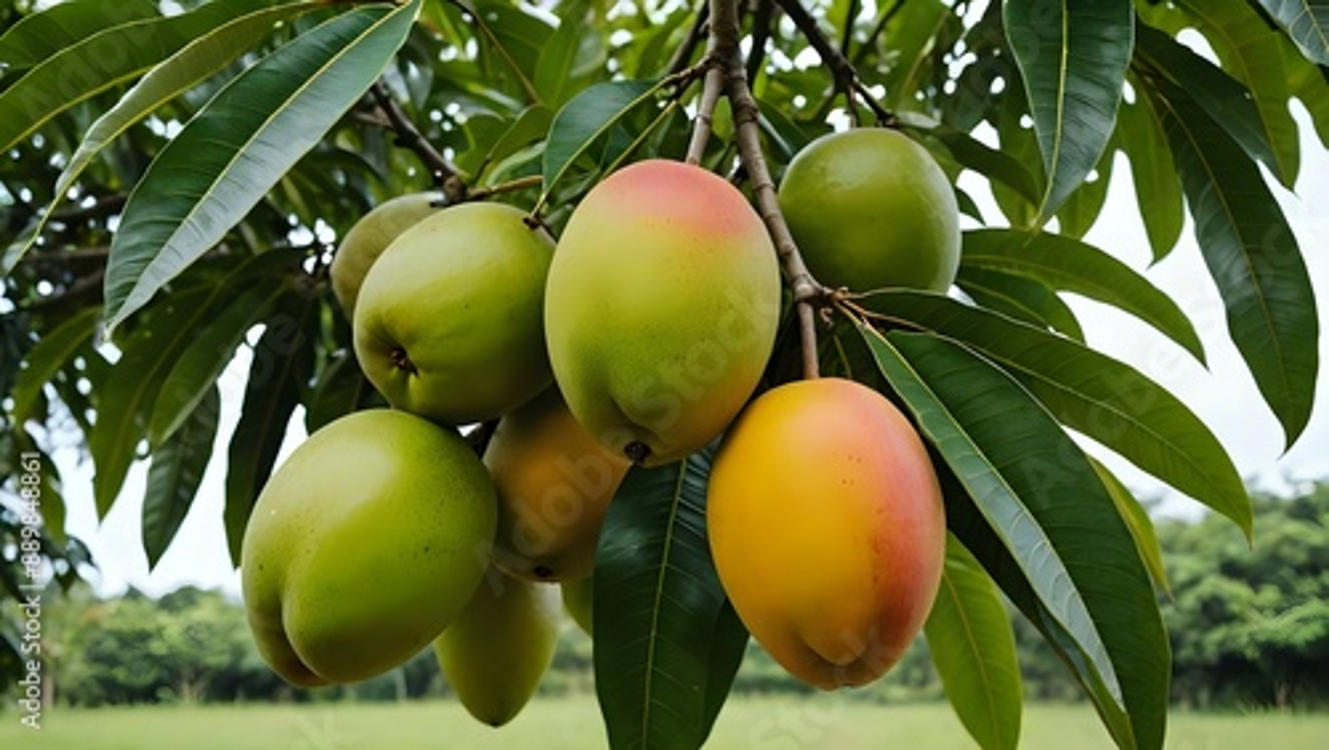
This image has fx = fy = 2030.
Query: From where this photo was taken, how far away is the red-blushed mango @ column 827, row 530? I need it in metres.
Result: It's 0.706 m away.
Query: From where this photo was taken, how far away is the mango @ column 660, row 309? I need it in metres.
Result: It's 0.729 m away.
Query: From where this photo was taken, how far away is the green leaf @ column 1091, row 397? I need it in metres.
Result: It's 0.803 m away.
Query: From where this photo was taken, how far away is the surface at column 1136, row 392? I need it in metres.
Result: It's 0.806 m away.
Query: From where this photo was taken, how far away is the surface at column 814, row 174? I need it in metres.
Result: It's 0.864 m away.
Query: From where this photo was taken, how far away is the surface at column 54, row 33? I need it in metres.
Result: It's 0.885 m away.
